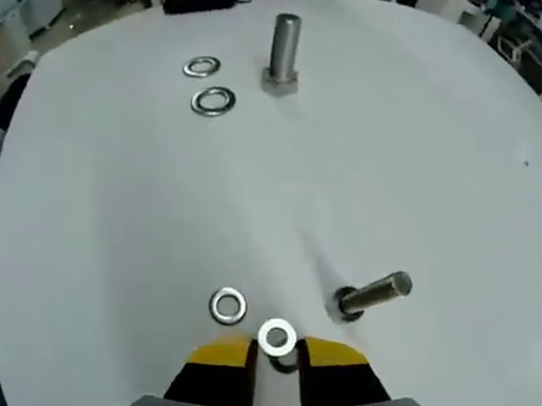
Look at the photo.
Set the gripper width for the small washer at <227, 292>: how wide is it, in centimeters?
Approximately 1.9 centimeters.
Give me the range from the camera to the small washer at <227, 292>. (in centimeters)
Approximately 13.1 centimeters.
